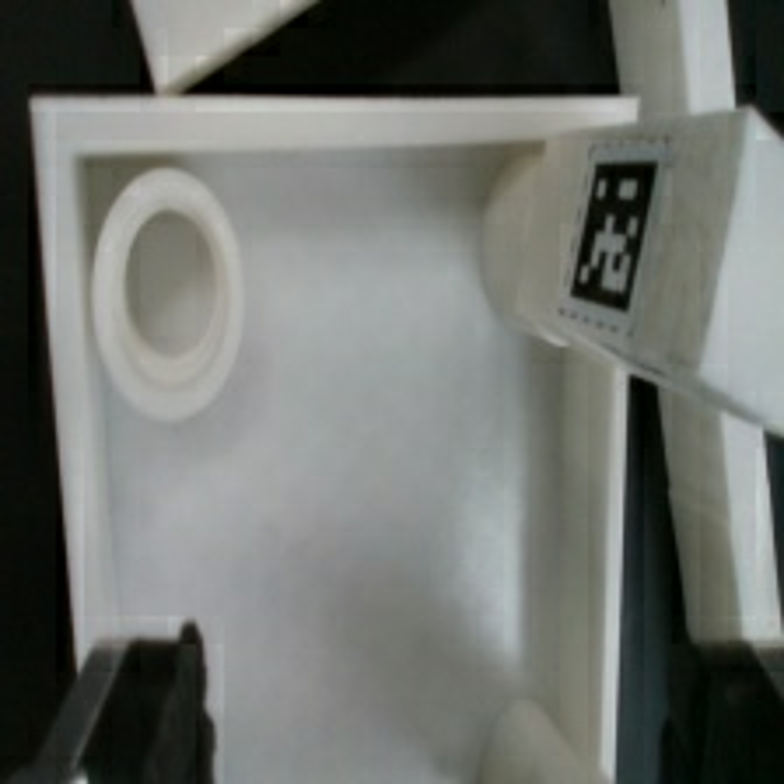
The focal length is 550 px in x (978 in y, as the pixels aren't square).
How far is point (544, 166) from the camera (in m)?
0.160
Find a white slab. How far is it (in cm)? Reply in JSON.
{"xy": [397, 519], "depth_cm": 18.7}
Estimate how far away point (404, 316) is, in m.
0.180
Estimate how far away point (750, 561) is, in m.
0.220
